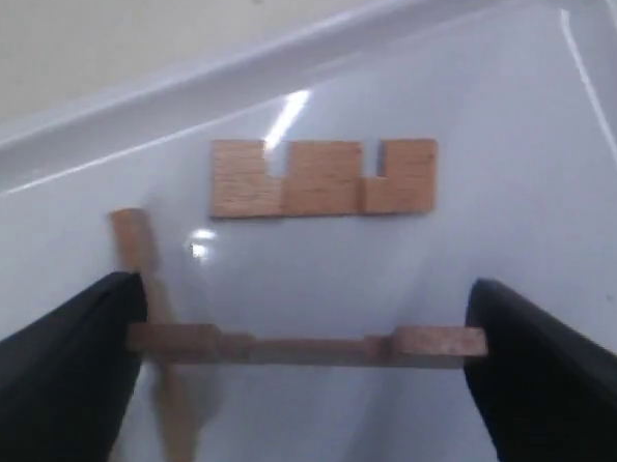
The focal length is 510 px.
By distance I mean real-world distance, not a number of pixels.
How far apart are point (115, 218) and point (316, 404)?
0.287ft

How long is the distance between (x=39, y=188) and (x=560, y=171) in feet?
0.570

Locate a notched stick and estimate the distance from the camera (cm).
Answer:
(325, 178), 16.9 cm

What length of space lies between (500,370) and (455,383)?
0.076 m

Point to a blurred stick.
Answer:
(136, 248)

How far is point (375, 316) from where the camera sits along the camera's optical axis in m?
0.173

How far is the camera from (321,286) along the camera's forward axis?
0.172 m

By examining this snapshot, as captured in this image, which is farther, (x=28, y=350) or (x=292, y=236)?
(x=292, y=236)

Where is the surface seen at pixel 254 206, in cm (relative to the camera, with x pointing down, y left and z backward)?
(-0.8, 1.8, -16.7)

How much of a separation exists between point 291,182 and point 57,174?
7.5 cm

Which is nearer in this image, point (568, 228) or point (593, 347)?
point (593, 347)

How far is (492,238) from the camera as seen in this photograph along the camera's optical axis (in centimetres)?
17.6

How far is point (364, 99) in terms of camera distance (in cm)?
17.3

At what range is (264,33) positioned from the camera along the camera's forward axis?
0.170m

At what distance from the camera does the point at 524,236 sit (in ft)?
0.580

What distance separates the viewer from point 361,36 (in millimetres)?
173

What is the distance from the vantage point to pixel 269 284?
0.171 metres

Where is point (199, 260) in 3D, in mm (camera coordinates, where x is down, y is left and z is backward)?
(10, 36, -169)

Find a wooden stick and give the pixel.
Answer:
(305,345)
